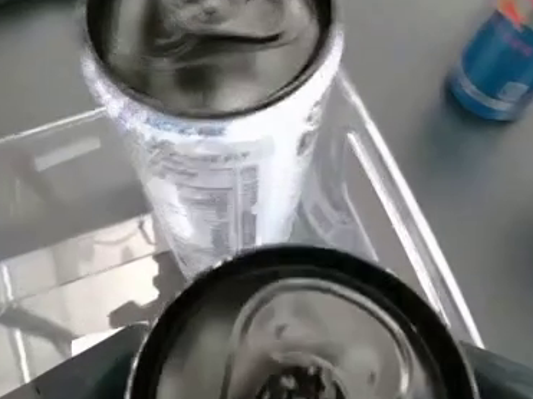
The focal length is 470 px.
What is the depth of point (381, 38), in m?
0.293
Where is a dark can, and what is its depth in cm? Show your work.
Position in the image: (305, 395)
Edge pixels: (130, 378), (473, 378)
Size in the image = 473 - 130 = 343 px
Physical size: about 5.6 cm
Depth = focal length * physical size / size in the image = 470 * 5.6 / 343 = 7.7 cm
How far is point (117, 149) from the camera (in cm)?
27.0
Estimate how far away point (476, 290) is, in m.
0.243
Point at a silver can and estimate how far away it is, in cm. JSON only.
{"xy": [211, 66], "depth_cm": 9.3}
